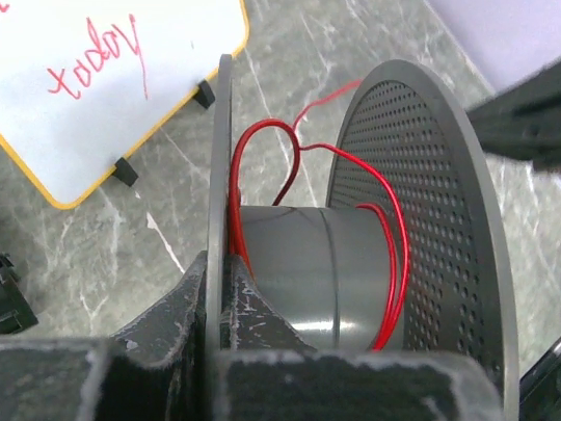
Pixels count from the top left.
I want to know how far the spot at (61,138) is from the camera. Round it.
43 centimeters
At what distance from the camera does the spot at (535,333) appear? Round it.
66 centimeters
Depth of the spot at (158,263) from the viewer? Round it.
50 centimeters
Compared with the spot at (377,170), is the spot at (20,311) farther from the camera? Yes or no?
yes
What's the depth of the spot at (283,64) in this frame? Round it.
65 centimeters
